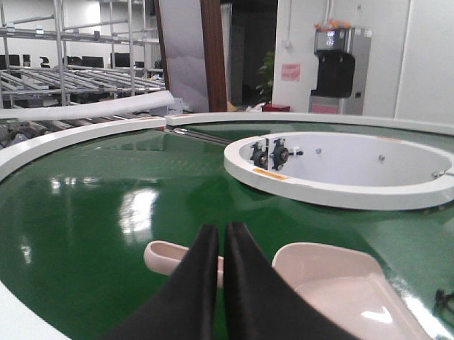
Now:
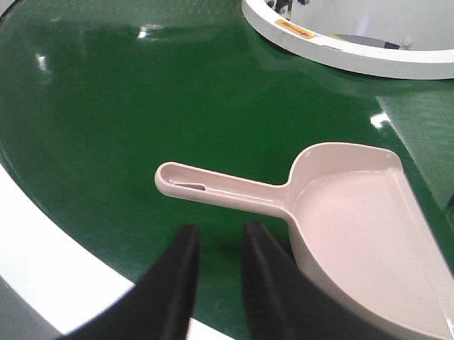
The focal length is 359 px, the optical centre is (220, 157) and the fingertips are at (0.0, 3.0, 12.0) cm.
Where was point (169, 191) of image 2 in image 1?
[157, 265]
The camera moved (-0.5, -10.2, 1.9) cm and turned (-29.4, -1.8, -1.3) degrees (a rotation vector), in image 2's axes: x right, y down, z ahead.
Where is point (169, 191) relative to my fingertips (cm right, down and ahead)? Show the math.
Match in image 1: (157, 265)
Lens distortion: small
With the camera's turn undone = (157, 265) rotated by (29.4, 1.8, 1.3) degrees = (170, 75)
Shift in y = 75 − 191 = -116 px
Pixels from centre = 75 − 157 = -82 px
Depth = (focal length × move down − pixels from centre × move ahead) ÷ shift = (359 × (-10.2) − (-82) × 1.9) ÷ (-116) = (-3661.8 − (-155.8)) ÷ (-116) = -3506 ÷ (-116) = 30.2 cm
Right of the camera = (x − centre x) × depth ÷ focal length = (169 − 220) × 30.2 ÷ 359 = -4.3 cm
Down from the camera = (y − centre y) × depth ÷ focal length = (191 − 157) × 30.2 ÷ 359 = 2.9 cm
From the fingertips = (right, down, depth) − fingertips = (-4.3, 2.9, 30.2) − (0.0, 3.0, 12.0) = (-4.3, -0.1, 18.2) cm
Would the fingertips close on that exact spot? no
